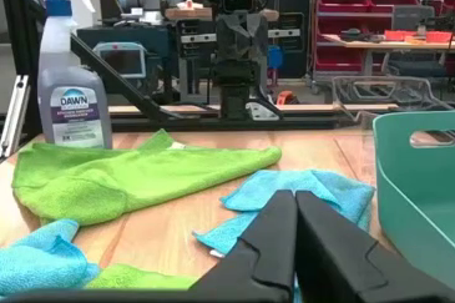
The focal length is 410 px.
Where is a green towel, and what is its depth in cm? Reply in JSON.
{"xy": [86, 185], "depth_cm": 44.8}
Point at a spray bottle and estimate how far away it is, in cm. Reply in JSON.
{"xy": [72, 96], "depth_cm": 55.9}
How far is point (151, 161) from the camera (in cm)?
58.5
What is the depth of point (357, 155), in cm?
64.0
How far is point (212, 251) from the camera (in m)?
0.40
